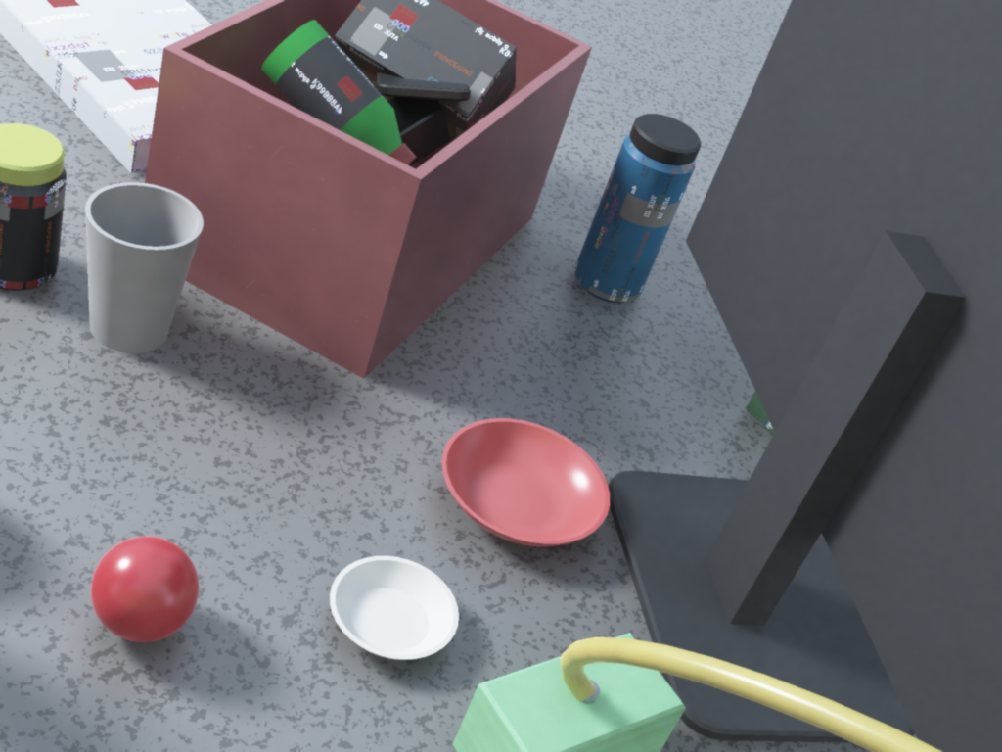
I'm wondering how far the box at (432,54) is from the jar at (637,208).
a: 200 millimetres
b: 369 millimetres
a
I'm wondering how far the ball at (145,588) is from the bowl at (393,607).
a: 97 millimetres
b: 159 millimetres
b
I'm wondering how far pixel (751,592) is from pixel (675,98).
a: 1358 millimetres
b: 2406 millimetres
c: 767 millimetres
c
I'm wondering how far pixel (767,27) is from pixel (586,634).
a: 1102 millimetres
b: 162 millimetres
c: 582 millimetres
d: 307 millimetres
a
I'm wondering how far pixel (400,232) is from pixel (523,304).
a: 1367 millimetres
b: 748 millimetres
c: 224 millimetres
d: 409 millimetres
c
